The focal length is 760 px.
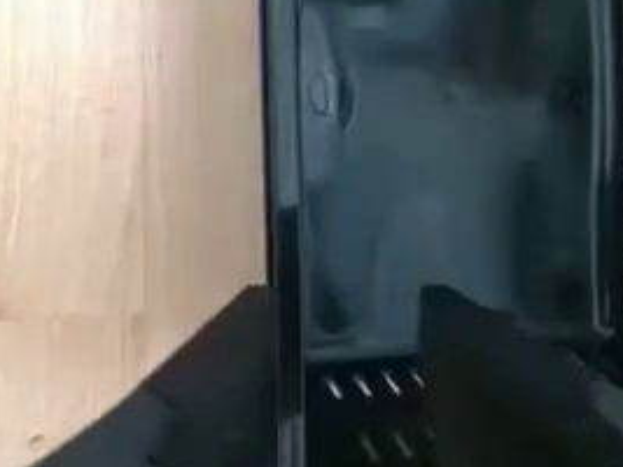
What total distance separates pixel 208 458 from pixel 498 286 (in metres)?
0.145

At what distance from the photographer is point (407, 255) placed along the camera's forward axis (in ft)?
0.624

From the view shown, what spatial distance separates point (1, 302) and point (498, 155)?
12.6 centimetres

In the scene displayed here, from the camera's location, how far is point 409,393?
174 millimetres

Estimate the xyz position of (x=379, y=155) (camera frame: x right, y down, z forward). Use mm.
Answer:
(16, -19, 186)

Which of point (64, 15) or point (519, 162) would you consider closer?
point (64, 15)

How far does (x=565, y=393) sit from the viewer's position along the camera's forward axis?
78mm

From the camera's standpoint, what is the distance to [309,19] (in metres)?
0.178

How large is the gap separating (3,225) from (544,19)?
142mm

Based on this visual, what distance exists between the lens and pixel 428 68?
0.187 m

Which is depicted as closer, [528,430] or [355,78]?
[528,430]

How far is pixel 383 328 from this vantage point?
0.622 feet

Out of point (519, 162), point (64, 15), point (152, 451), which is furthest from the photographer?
point (519, 162)

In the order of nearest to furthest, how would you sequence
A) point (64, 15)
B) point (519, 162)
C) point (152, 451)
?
point (152, 451)
point (64, 15)
point (519, 162)

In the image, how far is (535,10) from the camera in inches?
7.56

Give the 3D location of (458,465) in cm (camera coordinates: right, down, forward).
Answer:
(1.8, 2.8, 9.3)

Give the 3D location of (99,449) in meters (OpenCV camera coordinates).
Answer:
(-0.018, 0.018, 0.063)

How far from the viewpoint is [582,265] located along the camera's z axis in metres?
0.202

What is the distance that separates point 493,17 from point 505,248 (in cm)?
5.9

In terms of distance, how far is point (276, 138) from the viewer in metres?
0.121

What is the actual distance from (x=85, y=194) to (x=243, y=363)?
4.05 inches

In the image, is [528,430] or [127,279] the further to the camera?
[127,279]

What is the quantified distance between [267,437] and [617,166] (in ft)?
0.474
